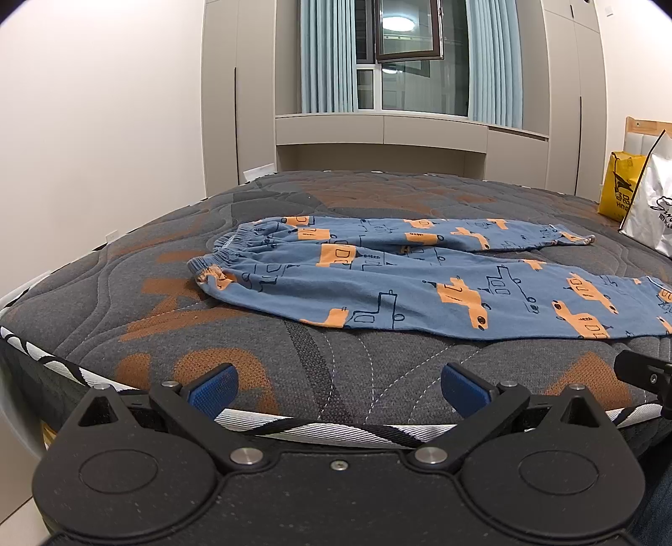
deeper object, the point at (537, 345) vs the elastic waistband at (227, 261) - The elastic waistband at (227, 261)
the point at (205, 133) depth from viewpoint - 173.0 centimeters
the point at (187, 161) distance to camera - 164.0 centimeters
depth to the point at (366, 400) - 17.9 centimeters
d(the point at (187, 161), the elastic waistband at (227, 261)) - 172.1 centimeters
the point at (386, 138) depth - 170.3 centimeters
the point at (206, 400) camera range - 11.0 centimeters
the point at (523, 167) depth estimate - 164.9 centimeters
